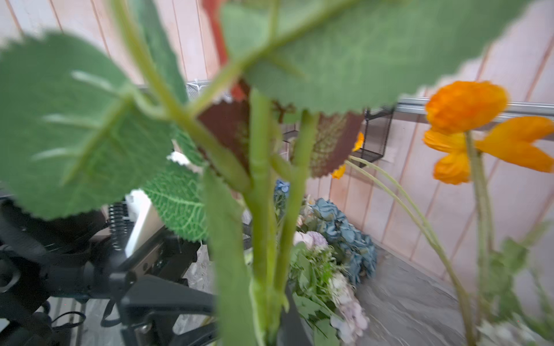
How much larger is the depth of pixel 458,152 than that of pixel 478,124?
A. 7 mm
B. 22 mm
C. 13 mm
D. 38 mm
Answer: D
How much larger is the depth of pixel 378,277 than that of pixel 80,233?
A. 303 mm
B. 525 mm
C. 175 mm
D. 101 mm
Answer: A
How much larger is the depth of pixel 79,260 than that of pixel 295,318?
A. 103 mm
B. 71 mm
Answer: A
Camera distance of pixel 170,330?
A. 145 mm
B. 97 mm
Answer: A
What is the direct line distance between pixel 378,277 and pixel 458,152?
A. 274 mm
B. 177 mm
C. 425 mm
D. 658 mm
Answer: C
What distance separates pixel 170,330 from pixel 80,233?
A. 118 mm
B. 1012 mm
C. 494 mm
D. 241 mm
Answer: A
